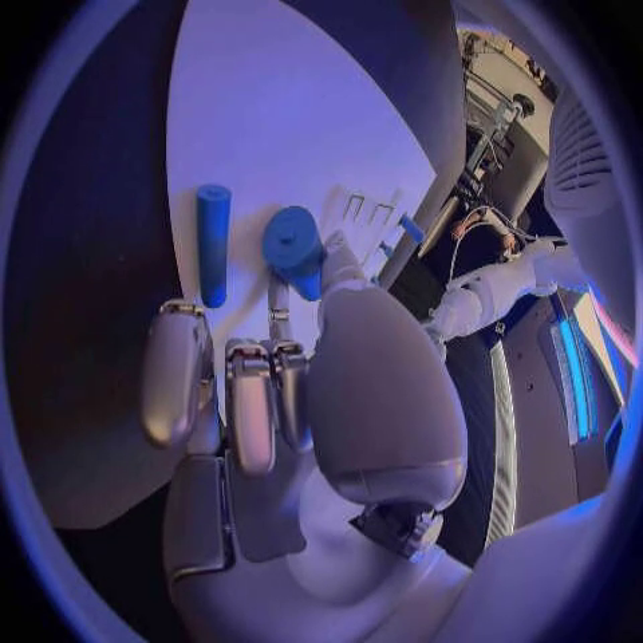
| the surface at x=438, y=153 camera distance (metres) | 0.21 |
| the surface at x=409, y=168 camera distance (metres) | 0.17 |
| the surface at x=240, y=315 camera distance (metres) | 0.14 |
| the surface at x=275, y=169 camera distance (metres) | 0.08 |
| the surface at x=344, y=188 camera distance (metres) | 0.13 |
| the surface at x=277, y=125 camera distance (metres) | 0.06 |
